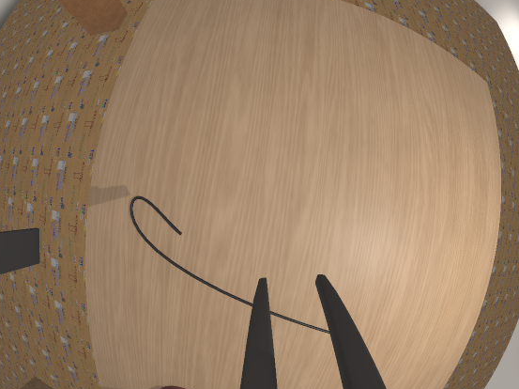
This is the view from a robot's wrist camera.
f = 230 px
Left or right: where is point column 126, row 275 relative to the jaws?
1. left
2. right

1. left

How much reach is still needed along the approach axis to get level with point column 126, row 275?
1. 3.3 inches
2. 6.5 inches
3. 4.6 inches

3. 4.6 inches

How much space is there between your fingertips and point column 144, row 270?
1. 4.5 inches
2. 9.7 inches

2. 9.7 inches

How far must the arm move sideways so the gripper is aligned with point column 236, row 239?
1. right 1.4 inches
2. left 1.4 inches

2. left 1.4 inches

